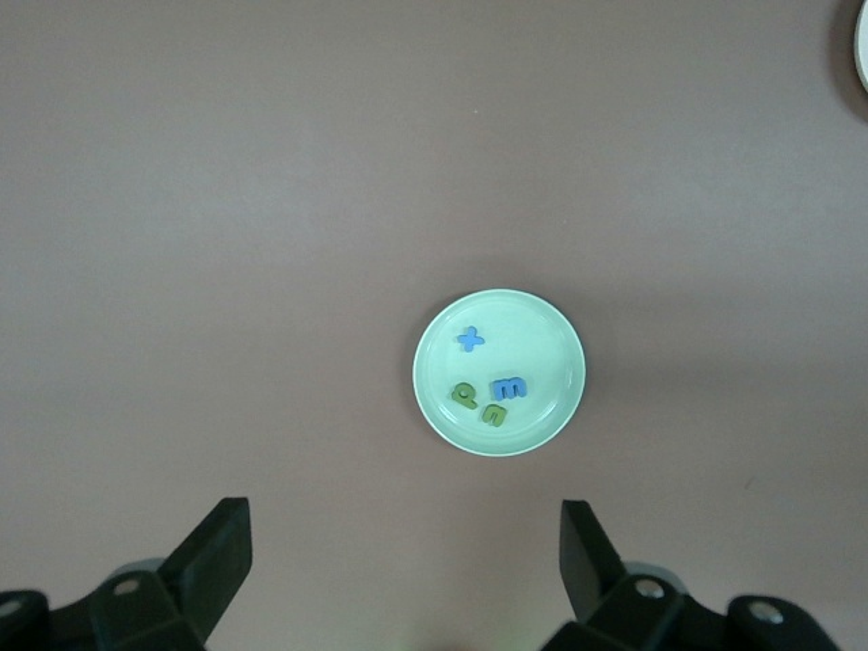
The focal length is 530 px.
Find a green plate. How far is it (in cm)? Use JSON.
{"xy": [498, 393], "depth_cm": 62.9}
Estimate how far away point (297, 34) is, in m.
0.57
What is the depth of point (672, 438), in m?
0.65
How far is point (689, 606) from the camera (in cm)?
10.3
